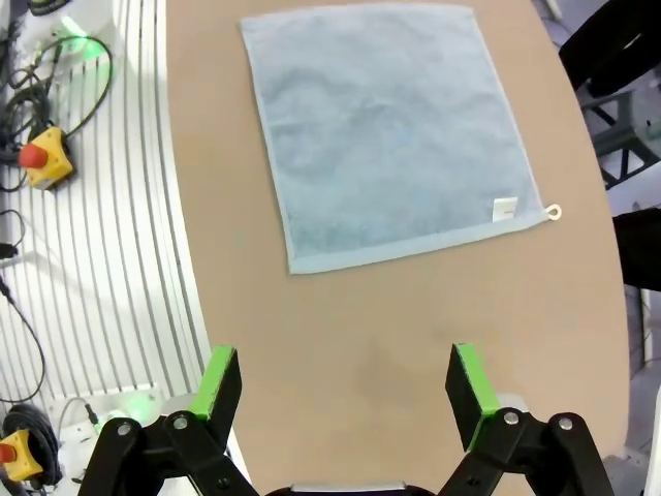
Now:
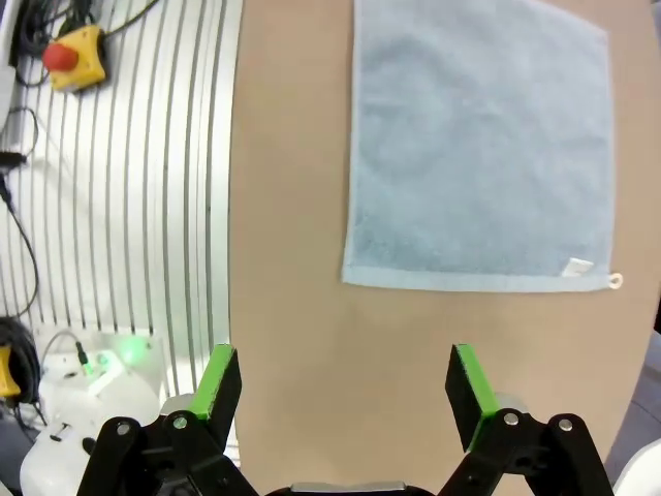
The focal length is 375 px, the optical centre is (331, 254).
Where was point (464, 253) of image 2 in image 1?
[392, 223]
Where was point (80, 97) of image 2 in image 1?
[55, 192]
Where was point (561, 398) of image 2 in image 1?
[547, 337]
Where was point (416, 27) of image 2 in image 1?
[300, 59]
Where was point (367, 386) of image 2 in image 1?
[343, 368]
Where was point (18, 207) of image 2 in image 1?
[17, 298]
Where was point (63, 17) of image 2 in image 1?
[28, 127]
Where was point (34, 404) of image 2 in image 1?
[57, 483]
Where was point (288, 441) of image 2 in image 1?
[287, 442]
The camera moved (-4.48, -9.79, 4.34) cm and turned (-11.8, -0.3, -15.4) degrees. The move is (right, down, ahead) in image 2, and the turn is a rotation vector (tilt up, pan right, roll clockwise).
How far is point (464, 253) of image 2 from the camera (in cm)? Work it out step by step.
Same point in image 1: (392, 223)
Lens distortion: small
Without the rotation = (392, 223) rotated by (11.8, 0.3, 15.4) degrees = (413, 162)
Disparity in y = 162 - 253 = -91 px
Pixels from centre = 162 - 254 = -92 px
Depth = (focal length · move down - pixels from centre · move ahead) / disparity = (375 · (-9.79) - (-92) · 4.34) / (-91) = (-3671.25 - (-399.28)) / (-91) = -3271.97 / (-91) = 36.0 cm
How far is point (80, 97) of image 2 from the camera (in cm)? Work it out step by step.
Same point in image 1: (55, 192)
Lens distortion: too large to triangulate
Depth ≈ 42.3 cm
